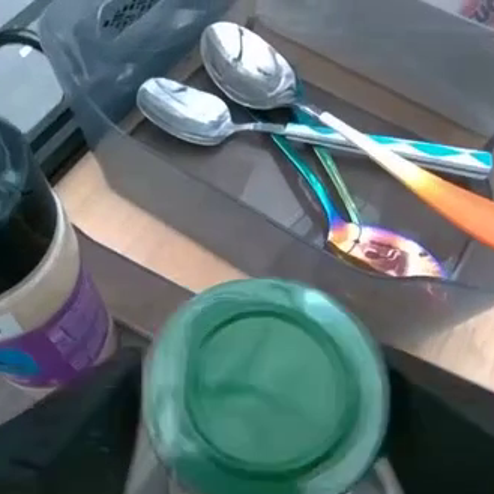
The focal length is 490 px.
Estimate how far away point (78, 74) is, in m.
0.210
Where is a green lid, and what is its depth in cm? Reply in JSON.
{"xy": [266, 380], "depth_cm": 8.7}
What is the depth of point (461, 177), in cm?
23.7
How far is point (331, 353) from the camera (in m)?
0.089
